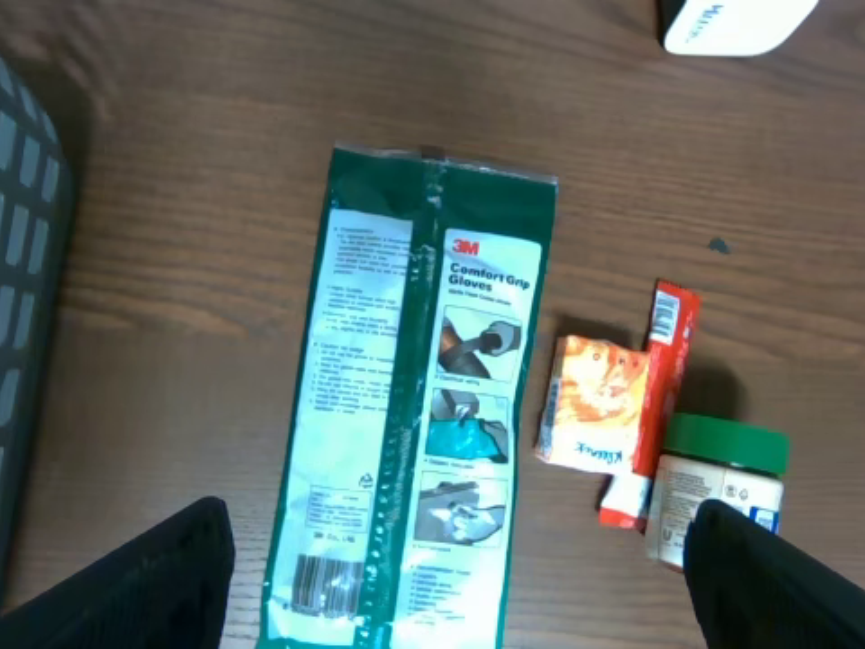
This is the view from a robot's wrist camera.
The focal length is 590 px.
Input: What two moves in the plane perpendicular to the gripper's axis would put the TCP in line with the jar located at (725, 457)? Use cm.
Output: right by 14.4 / down by 12.6
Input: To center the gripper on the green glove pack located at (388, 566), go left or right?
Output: left
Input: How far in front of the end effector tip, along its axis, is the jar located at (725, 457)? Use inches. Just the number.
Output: 6.9
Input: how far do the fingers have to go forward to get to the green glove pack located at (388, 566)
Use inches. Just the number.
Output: 6.3
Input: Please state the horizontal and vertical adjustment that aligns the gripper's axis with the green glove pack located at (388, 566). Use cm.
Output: left by 3.6 / down by 18.9
